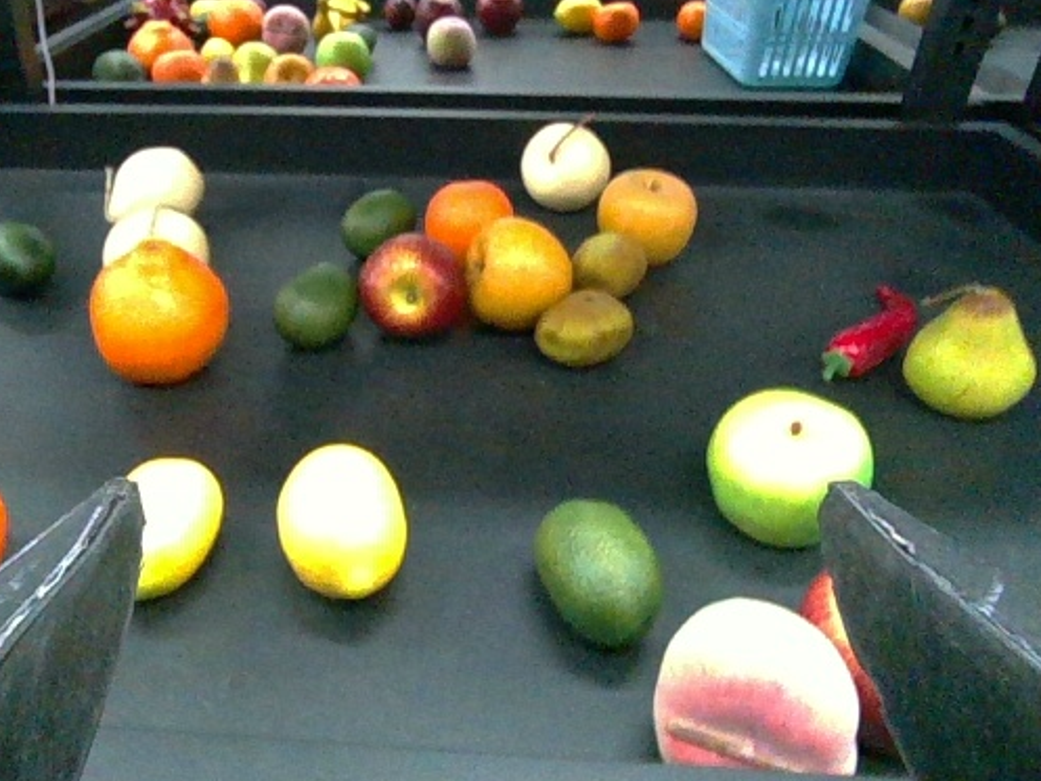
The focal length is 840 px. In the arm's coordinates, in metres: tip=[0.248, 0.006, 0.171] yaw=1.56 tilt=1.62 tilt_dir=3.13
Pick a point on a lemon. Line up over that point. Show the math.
Lemon: pixel (342, 520)
Where the gripper would land: below the image
Offset right in the image ≈ -0.047 m
Offset up in the image ≈ 0.255 m
Image right, in the arm's axes = (cos(yaw), sin(yaw)) = (cos(1.56), sin(1.56)) = (0.011, 1.000)
Image up, in the arm's axes = (-sin(yaw), cos(yaw)) = (-1.000, 0.011)
Move = offset right × image right + offset up × image up = -0.047 × (0.011, 1.000) + 0.255 × (-1.000, 0.011) = (-0.256, -0.044) m
Target = tip + move = (0.248, 0.006) + (-0.256, -0.044) = (-0.008, -0.038) m
Length of the move = √((-0.256)² + (-0.044)²) = 0.260 m
Lined up to begin with (within 0.02 m)? 0.260 ≥ 0.02, so no
